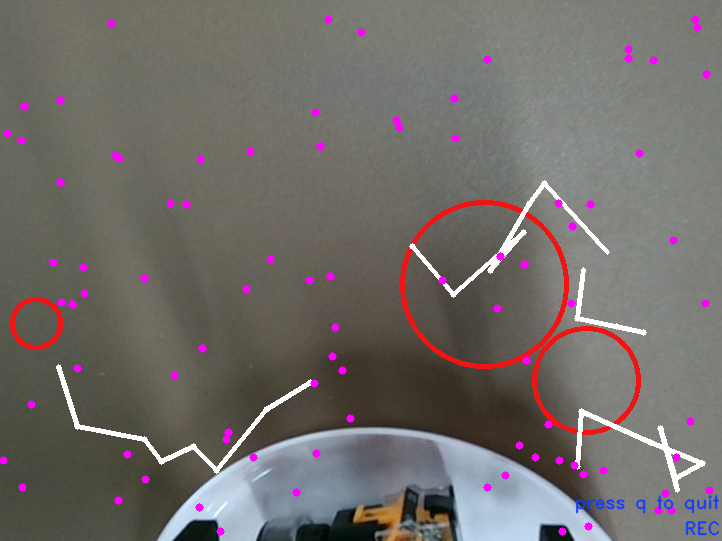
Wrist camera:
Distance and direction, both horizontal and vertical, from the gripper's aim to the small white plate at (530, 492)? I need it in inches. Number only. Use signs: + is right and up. 1.9, 0.2
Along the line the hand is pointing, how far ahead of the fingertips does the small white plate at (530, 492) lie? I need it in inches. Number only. 0.9
